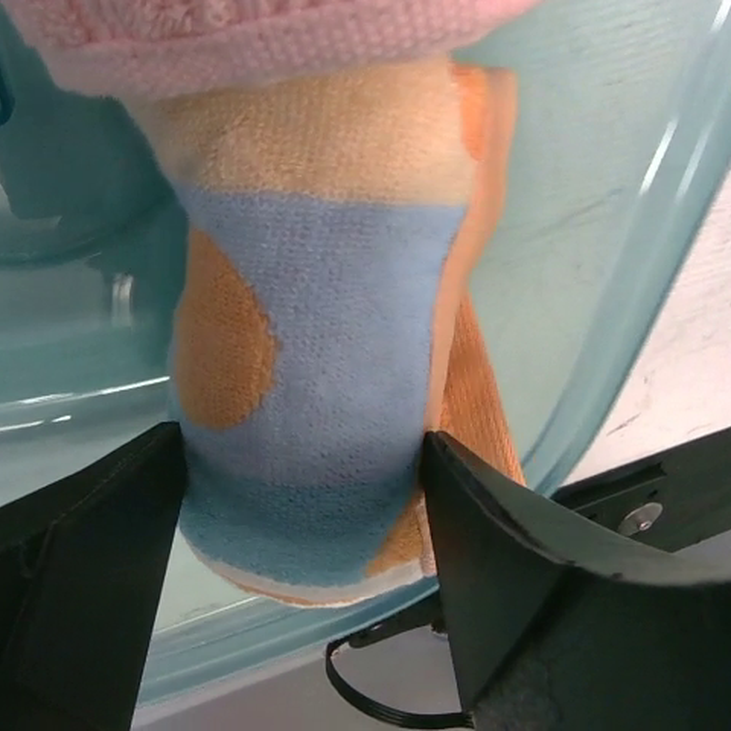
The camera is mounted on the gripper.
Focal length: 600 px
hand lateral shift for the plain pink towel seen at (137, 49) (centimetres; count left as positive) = 2.2
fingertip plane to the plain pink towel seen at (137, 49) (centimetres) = 0.8
